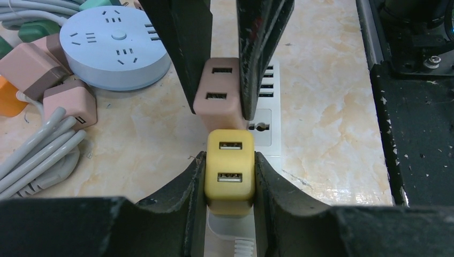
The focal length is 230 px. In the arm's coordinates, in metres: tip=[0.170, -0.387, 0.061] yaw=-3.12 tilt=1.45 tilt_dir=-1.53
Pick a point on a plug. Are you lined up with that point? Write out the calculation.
Plug: at (231, 159)
Going straight down, the gripper lands at: (230, 158)
Error right in the picture ≈ 0.004 m
Error up in the picture ≈ -0.013 m
Picture right, in the arm's axes = (cos(yaw), sin(yaw)) = (cos(-3.12), sin(-3.12)) = (-1.000, -0.022)
Picture up, in the arm's axes = (-sin(yaw), cos(yaw)) = (0.022, -1.000)
Move = error right · picture right + error up · picture up = 0.004 · (-1.000, -0.022) + (-0.013) · (0.022, -1.000) = (-0.004, 0.013) m
Target = tip + move = (0.170, -0.387) + (-0.004, 0.013) = (0.166, -0.374) m
Distance to move = √((-0.004)² + 0.013²) = 0.014 m
Lined up (within 0.02 m)? 0.014 < 0.02, so yes
